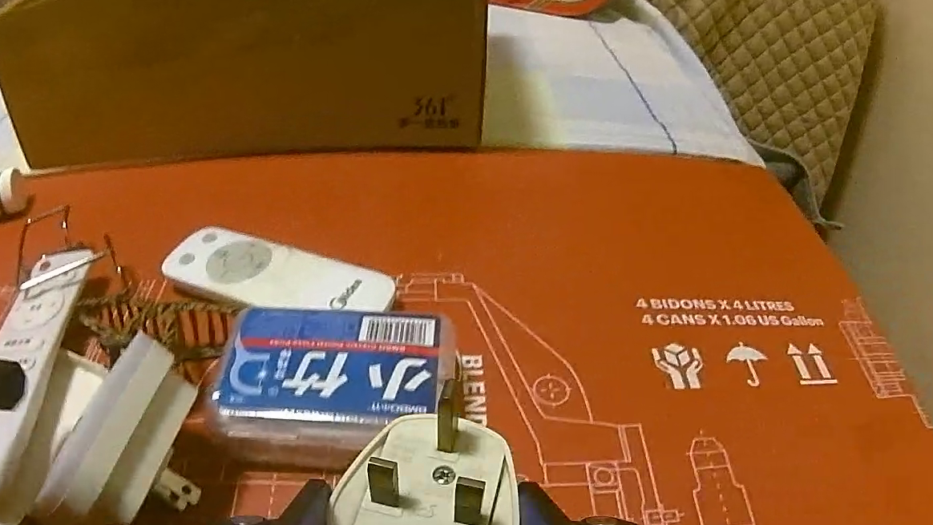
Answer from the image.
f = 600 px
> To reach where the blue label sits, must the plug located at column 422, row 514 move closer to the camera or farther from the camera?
farther
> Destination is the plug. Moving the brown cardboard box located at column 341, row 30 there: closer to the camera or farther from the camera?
closer
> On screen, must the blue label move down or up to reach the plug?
down
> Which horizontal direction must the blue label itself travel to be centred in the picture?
right
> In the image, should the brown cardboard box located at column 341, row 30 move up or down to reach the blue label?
down
